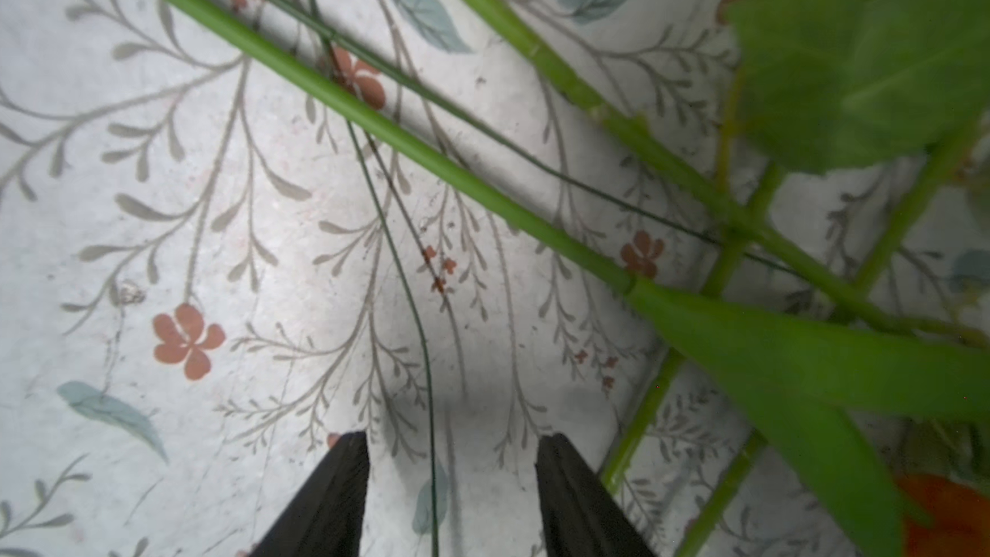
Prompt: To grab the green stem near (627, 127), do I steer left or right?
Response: right

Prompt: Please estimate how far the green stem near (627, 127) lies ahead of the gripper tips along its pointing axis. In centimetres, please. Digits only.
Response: 3.0

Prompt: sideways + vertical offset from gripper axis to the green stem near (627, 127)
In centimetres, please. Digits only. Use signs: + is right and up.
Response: (4.0, 6.9)

